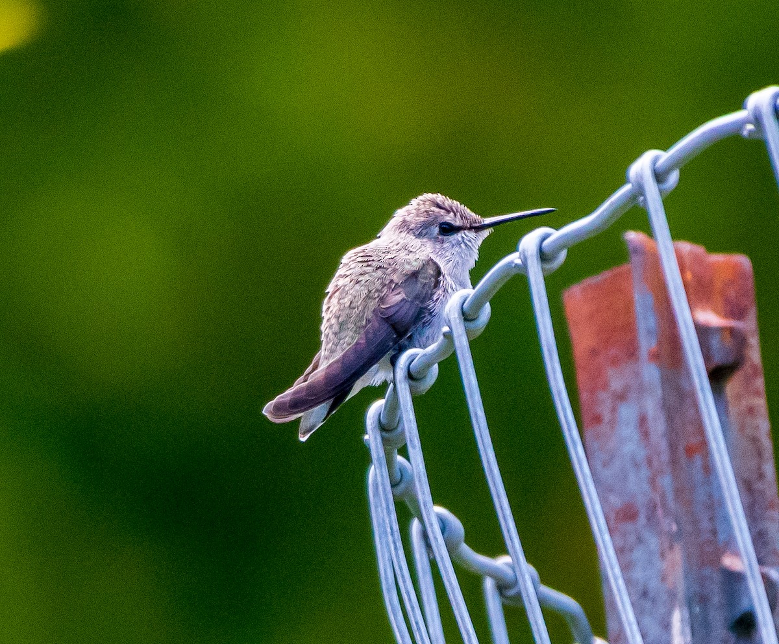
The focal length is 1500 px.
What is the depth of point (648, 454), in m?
0.216
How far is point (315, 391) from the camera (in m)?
0.276
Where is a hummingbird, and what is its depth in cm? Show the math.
Pixel: (386, 303)
Edges: (288, 420), (466, 207)
Size in pixels = √((466 - 288)² + (420 - 207)²) = 278 px
True size ≈ 6.0 cm
Distance = focal length · true size / size in pixels = 1500 · 6.0 / 278 = 32.4 cm
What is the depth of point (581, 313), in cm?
23.6
